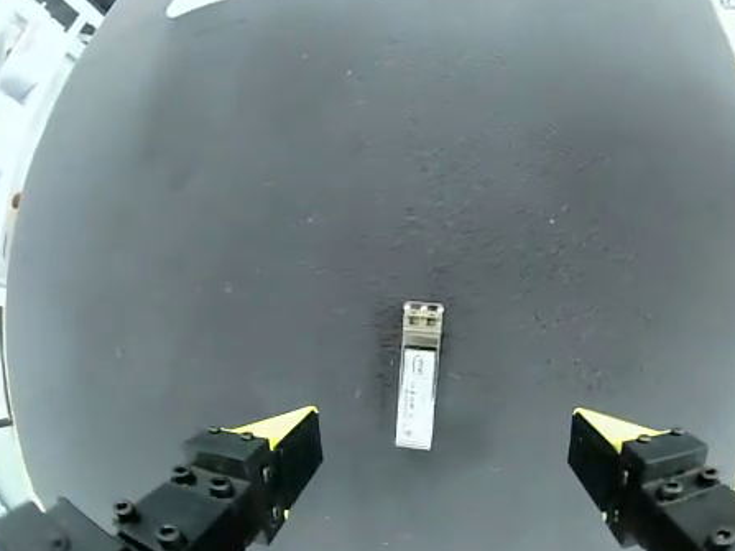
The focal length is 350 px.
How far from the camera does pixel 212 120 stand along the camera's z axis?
0.537 ft

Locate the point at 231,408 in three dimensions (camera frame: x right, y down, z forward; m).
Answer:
(-0.064, 0.057, 0.139)

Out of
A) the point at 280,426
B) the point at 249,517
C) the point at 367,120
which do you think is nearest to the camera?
the point at 249,517

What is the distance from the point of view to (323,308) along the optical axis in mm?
135

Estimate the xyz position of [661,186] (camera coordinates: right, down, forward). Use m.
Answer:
(0.130, -0.043, 0.111)

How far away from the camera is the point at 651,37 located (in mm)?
118

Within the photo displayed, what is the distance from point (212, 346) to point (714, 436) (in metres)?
0.244

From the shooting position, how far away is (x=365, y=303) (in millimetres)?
132

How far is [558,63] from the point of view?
12.8cm

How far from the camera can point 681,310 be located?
0.336 feet

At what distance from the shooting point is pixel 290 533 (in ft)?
0.415

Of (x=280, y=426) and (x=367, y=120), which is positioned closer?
(x=280, y=426)

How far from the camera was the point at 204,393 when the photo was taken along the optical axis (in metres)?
0.143

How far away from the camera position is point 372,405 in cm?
12.6

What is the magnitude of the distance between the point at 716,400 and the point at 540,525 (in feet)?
0.342

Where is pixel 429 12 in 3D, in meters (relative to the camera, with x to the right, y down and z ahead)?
(0.025, -0.143, 0.146)

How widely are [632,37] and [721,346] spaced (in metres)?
0.182

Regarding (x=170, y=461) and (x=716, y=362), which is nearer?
(x=716, y=362)

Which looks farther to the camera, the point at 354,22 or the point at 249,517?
the point at 354,22

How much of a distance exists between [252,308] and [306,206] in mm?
48

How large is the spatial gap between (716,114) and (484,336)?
19.4cm

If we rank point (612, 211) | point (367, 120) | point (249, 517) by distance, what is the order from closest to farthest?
point (249, 517) → point (612, 211) → point (367, 120)

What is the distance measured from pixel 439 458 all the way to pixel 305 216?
11.1 cm
